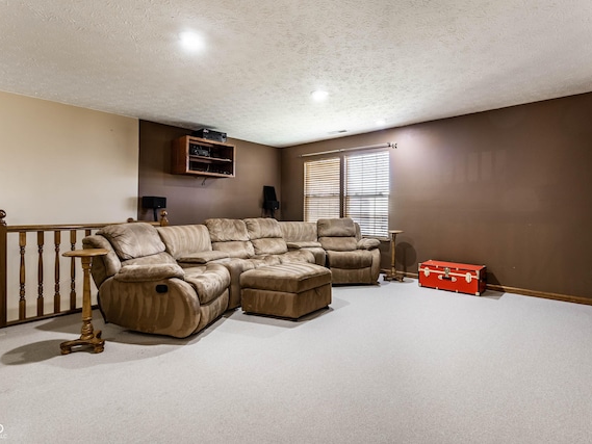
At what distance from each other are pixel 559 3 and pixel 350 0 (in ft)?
4.53

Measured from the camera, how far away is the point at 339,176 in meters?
6.36

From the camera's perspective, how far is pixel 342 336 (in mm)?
2932

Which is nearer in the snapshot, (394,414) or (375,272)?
(394,414)

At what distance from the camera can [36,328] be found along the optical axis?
3.27 m

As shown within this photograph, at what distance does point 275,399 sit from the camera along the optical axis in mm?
1947

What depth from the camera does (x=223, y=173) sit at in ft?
19.1

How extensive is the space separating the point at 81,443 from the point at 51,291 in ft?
11.7

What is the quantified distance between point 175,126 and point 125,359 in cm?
398

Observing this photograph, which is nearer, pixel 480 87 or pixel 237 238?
pixel 480 87

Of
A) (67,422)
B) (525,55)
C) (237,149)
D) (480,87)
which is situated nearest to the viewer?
(67,422)

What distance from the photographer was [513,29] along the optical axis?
252 centimetres

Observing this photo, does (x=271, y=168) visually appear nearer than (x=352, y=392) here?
No

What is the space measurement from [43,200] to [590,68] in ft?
20.2

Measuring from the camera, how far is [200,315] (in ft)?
9.80

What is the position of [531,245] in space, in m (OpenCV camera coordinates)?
(3.00, 0.30, 4.27)

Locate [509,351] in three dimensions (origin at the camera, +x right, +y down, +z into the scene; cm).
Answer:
(163, 99, 257)

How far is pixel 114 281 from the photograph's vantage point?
3133mm

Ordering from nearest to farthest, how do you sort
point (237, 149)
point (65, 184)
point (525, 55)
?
point (525, 55) < point (65, 184) < point (237, 149)

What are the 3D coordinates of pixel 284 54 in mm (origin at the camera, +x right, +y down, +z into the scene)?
(-97, -1456, 2981)

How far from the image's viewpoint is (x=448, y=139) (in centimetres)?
496

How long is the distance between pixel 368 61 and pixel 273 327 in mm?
2594

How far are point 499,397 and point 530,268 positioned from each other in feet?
9.87
